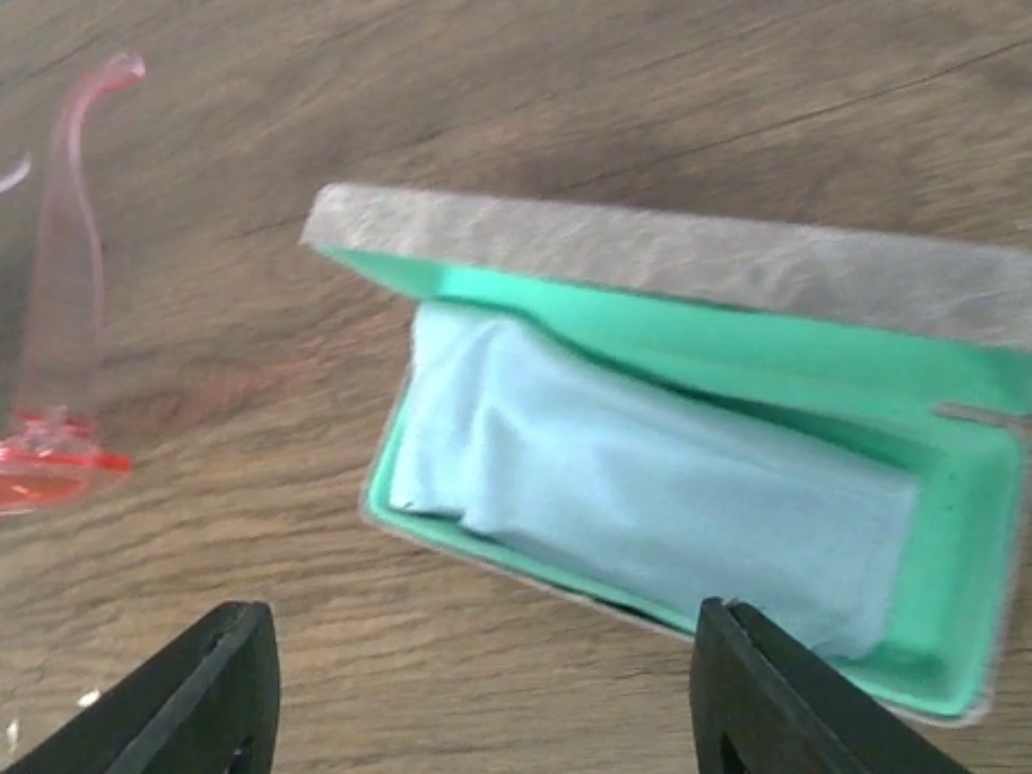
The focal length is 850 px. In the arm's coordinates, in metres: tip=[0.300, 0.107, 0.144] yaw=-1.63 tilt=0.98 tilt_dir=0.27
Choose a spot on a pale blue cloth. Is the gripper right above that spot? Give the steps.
Pale blue cloth: at (664, 497)
Where the gripper would land: (725, 717)
Gap right in the picture ≈ -0.007 m
Gap up in the picture ≈ 0.053 m
Picture right, in the arm's axes = (cos(yaw), sin(yaw)) = (cos(-1.63), sin(-1.63)) = (-0.059, -0.998)
Picture up, in the arm's axes = (-sin(yaw), cos(yaw)) = (0.998, -0.059)
Move = gap right * picture right + gap up * picture up = -0.007 * (-0.059, -0.998) + 0.053 * (0.998, -0.059) = (0.053, 0.004) m
Target = tip + move = (0.300, 0.107) + (0.053, 0.004) = (0.353, 0.111) m
Length of the move = sqrt(0.053^2 + 0.004^2) = 0.053 m
Lined up (within 0.02 m)? 0.053 >= 0.02, so no
